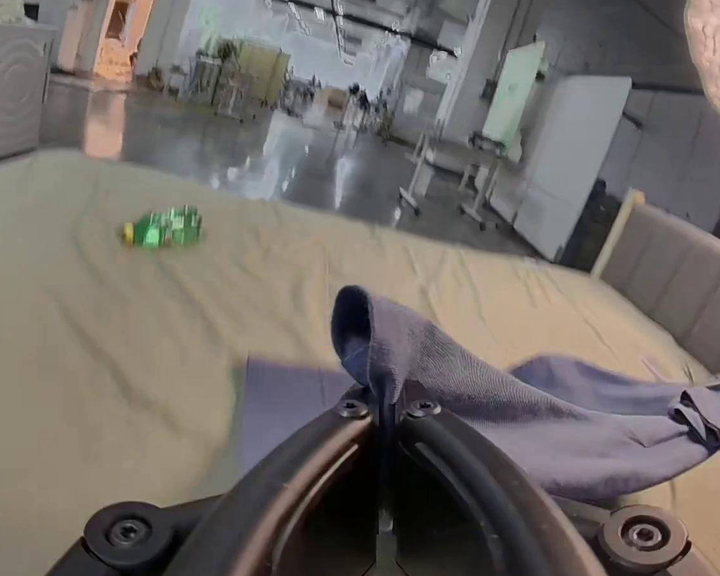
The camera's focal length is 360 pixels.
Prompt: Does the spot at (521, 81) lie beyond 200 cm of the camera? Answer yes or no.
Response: yes

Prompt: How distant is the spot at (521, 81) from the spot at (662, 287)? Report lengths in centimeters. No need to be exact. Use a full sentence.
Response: A string stretched from the spot at (662, 287) to the spot at (521, 81) would measure 358 cm.

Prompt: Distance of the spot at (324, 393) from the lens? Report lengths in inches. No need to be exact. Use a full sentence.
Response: In camera coordinates, the spot at (324, 393) has a depth of 17 in.

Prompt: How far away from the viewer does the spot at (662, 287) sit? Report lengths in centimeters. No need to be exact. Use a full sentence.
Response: From the lens, the spot at (662, 287) is about 94 cm away.

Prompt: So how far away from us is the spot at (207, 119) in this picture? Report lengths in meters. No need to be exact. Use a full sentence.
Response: The range from the camera to the spot at (207, 119) is 4.30 m.

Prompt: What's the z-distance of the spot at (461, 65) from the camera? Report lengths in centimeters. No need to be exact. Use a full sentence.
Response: Relative to the camera, the spot at (461, 65) sits at a depth of 512 cm.

